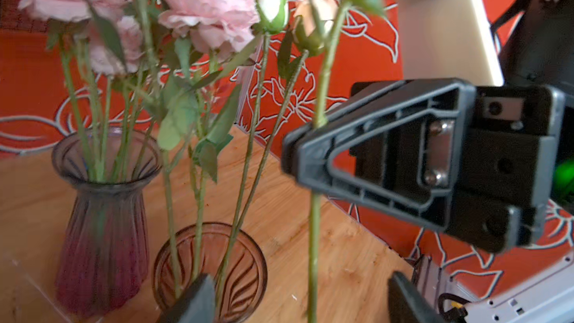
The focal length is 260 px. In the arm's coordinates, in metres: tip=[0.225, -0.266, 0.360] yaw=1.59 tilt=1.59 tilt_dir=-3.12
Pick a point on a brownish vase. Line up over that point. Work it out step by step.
Brownish vase: pixel (241, 275)
Where the gripper would land: below the image
Offset right in the image ≈ -0.001 m
Offset up in the image ≈ 0.116 m
Image right, in the arm's axes = (cos(yaw), sin(yaw)) = (cos(1.59), sin(1.59)) = (-0.019, 1.000)
Image up, in the arm's axes = (-sin(yaw), cos(yaw)) = (-1.000, -0.019)
Move = offset right * image right + offset up * image up = -0.001 * (-0.019, 1.000) + 0.116 * (-1.000, -0.019) = (-0.116, -0.003) m
Goal = tip + move = (0.225, -0.266) + (-0.116, -0.003) = (0.109, -0.269) m
Length of the move = sqrt((-0.116)^2 + (-0.003)^2) = 0.116 m
Lined up to begin with (within 0.02 m)? 0.116 >= 0.02, so no
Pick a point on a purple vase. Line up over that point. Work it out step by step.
Purple vase: pixel (102, 226)
Where the gripper would land: below the image
Offset right in the image ≈ -0.160 m
Offset up in the image ≈ 0.163 m
Image right, in the arm's axes = (cos(yaw), sin(yaw)) = (cos(1.59), sin(1.59)) = (-0.019, 1.000)
Image up, in the arm's axes = (-sin(yaw), cos(yaw)) = (-1.000, -0.019)
Move = offset right * image right + offset up * image up = -0.160 * (-0.019, 1.000) + 0.163 * (-1.000, -0.019) = (-0.160, -0.163) m
Goal = tip + move = (0.225, -0.266) + (-0.160, -0.163) = (0.065, -0.429) m
Length of the move = sqrt((-0.160)^2 + (-0.163)^2) = 0.228 m
Lined up to begin with (within 0.02 m)? 0.228 >= 0.02, so no
